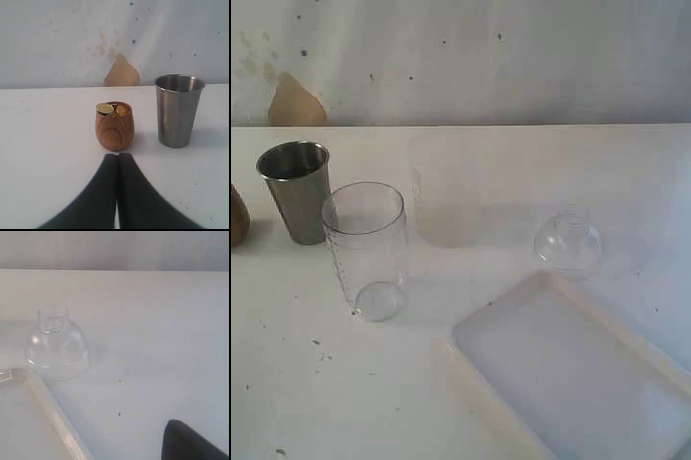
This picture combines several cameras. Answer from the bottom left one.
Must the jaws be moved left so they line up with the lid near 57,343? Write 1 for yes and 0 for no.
1
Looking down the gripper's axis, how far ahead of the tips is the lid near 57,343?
About 275mm.
